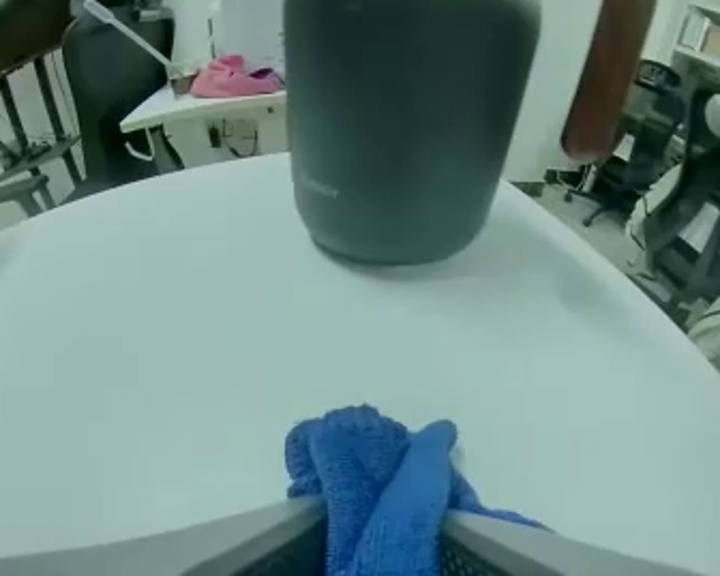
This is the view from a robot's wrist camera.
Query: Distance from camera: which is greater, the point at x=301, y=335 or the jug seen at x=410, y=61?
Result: point at x=301, y=335
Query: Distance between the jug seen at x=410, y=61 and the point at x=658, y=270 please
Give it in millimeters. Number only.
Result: 1325
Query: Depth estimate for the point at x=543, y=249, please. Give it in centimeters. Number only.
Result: 23.2
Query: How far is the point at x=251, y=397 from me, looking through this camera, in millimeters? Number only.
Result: 137
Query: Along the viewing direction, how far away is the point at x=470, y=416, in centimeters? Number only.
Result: 12.8
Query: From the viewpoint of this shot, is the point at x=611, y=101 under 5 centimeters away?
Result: nope
